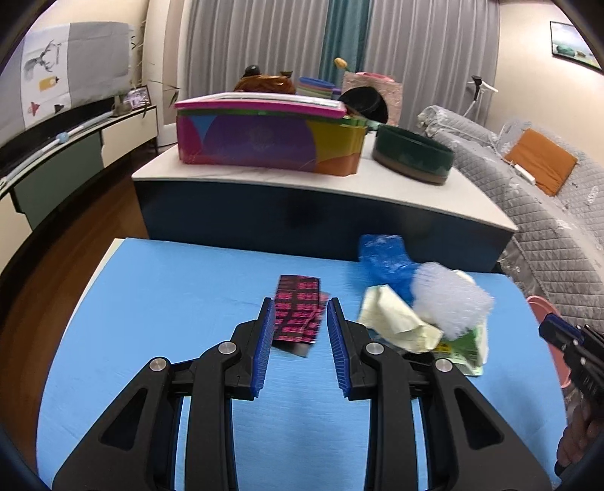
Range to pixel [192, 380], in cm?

around 6.5 centimeters

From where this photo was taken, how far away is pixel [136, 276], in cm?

around 23.8 centimeters

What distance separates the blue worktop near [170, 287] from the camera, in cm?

around 23.8 centimeters

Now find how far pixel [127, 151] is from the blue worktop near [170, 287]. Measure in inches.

around 53.3 inches

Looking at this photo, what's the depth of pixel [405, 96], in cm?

around 160.2 centimeters

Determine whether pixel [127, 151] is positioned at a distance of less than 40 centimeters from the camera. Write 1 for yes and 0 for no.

0

